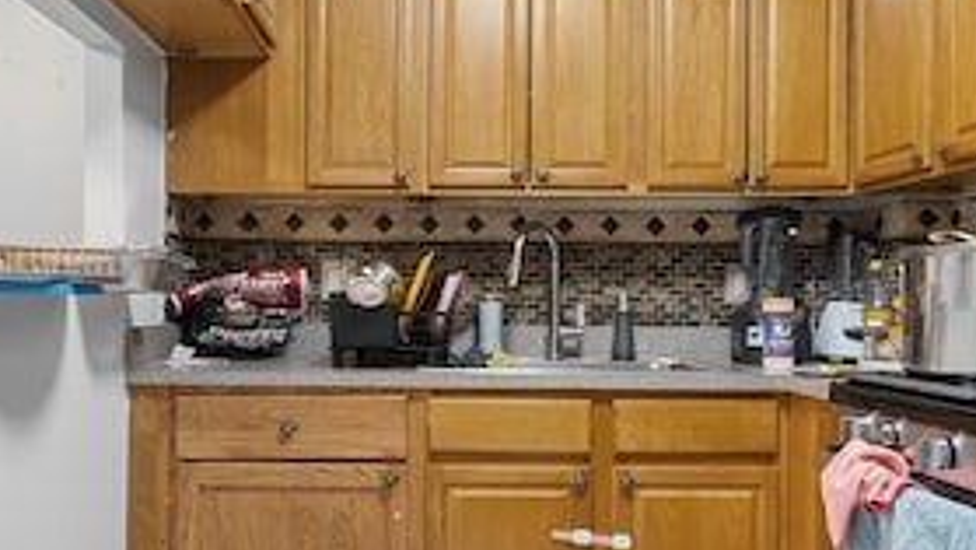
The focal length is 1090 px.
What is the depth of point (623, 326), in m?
3.283
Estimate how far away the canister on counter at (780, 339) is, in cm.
299.0
